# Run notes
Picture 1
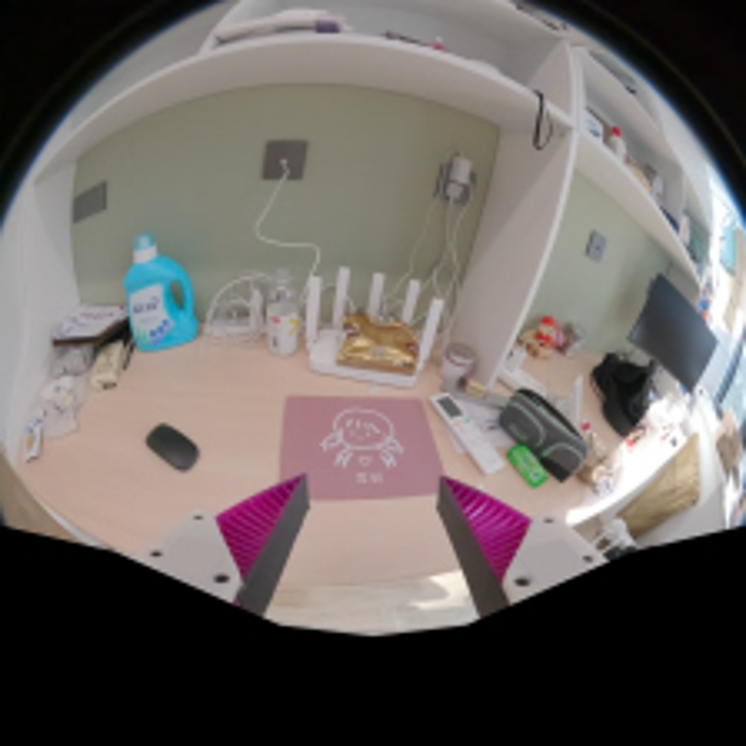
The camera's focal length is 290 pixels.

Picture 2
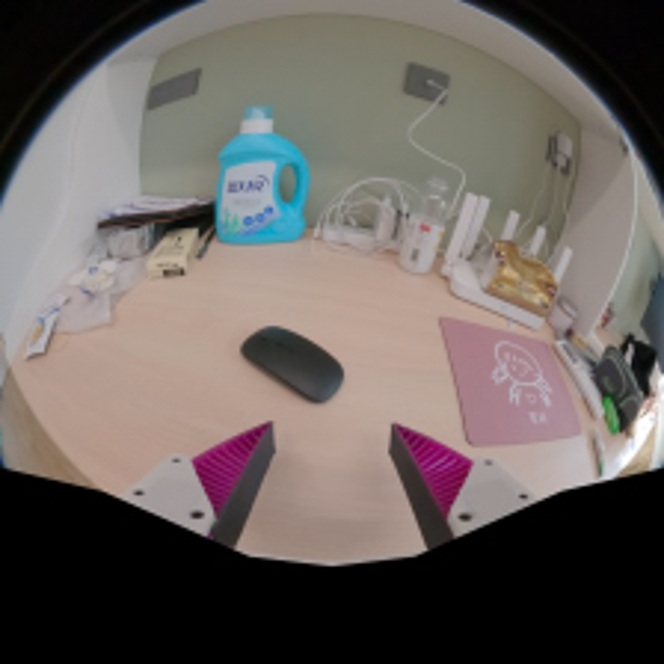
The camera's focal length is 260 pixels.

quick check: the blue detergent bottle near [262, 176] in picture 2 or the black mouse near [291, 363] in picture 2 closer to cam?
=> the black mouse
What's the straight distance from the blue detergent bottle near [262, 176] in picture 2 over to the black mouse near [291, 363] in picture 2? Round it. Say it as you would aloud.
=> thirty-four centimetres
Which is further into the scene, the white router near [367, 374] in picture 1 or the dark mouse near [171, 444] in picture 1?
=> the white router
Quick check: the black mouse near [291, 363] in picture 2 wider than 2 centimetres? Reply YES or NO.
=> YES
